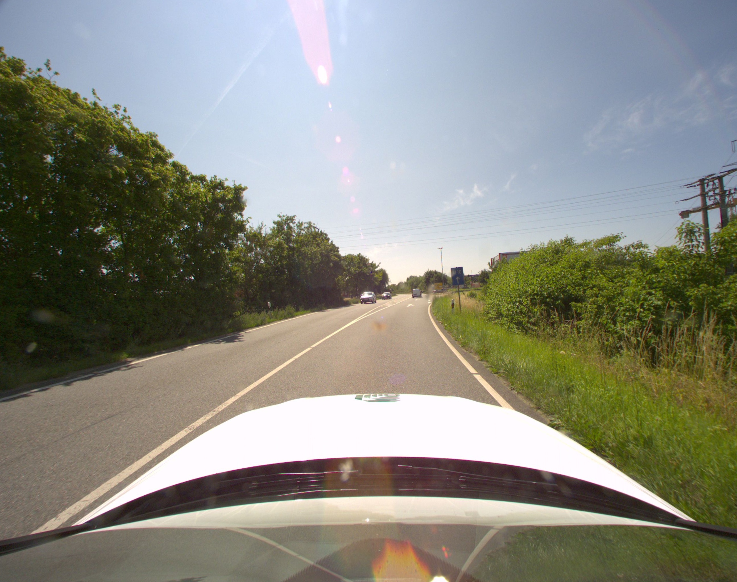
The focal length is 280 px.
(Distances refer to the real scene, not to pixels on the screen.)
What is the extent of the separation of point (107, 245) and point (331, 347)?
7693 millimetres

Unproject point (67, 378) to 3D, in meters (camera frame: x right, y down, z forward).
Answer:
(-5.66, 1.62, 5.10)

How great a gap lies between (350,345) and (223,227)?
8255mm

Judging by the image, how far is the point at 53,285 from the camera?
7.04 m

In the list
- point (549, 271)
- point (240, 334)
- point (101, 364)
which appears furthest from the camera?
point (240, 334)

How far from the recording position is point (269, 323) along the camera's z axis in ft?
44.8

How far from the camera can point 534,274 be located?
8843 mm

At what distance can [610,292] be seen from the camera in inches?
238

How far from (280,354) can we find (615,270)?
29.9 feet

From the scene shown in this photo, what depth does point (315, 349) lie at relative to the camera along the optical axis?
7.26 metres

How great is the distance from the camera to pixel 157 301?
33.0ft

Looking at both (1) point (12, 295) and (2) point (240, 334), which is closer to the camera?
(1) point (12, 295)

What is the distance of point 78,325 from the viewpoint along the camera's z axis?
736 cm

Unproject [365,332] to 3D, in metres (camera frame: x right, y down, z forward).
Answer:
(-0.28, 1.54, 9.96)

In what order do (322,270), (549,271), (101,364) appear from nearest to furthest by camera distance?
(101,364) < (549,271) < (322,270)

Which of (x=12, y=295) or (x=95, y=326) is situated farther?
(x=95, y=326)

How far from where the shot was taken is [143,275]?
9562 millimetres

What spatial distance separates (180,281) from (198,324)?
6.35ft

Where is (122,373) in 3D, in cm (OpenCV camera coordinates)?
(-487, 162, 535)

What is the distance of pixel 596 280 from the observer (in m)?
6.87

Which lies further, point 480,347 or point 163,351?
point 163,351

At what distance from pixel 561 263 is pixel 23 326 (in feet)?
46.3

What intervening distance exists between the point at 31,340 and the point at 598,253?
649 inches
